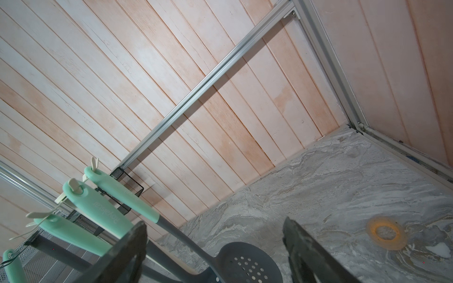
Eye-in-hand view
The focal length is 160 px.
the mint handle L-R distance from jaws:
Left: 13.5cm.
the cream utensil rack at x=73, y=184 fingertip range:
16.8cm.
fingers to the mint handle forward along the gripper's axis:
6.3cm.
